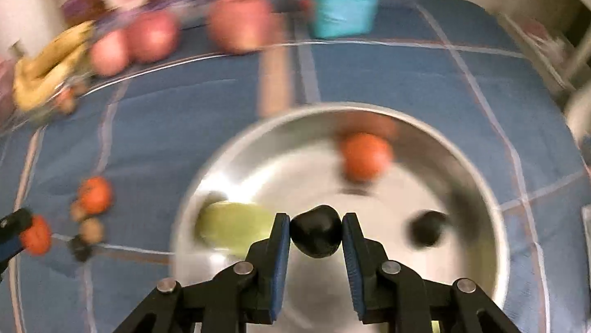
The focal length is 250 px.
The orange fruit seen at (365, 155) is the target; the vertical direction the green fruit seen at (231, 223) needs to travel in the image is up.
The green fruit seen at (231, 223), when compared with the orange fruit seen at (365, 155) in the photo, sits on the left.
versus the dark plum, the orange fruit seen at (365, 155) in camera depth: farther
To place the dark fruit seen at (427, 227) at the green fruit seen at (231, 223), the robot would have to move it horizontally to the left in the image.
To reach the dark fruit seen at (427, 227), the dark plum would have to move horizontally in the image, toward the right.
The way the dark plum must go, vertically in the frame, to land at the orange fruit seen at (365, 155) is up.
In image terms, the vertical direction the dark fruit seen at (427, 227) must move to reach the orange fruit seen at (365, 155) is up.
